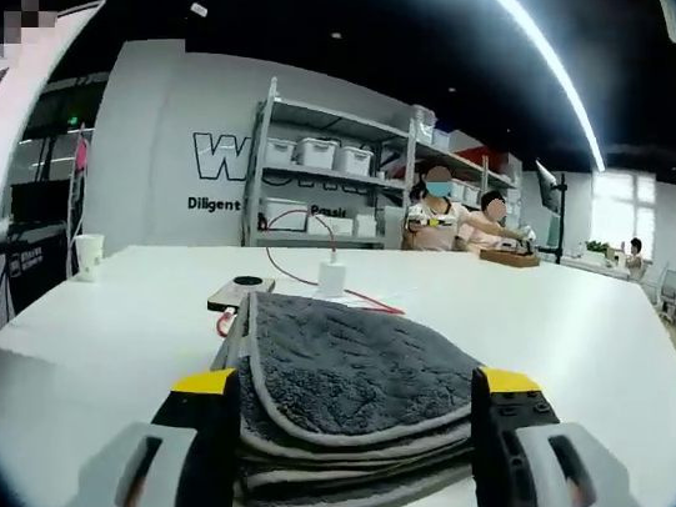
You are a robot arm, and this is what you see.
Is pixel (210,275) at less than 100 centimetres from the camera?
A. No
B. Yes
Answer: B
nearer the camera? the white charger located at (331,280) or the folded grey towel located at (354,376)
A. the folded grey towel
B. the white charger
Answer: A
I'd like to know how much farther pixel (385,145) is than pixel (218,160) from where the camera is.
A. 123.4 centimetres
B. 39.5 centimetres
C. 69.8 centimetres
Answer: C
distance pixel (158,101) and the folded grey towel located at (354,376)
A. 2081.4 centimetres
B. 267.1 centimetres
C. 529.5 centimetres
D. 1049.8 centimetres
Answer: B
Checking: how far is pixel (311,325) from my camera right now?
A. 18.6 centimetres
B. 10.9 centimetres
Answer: A
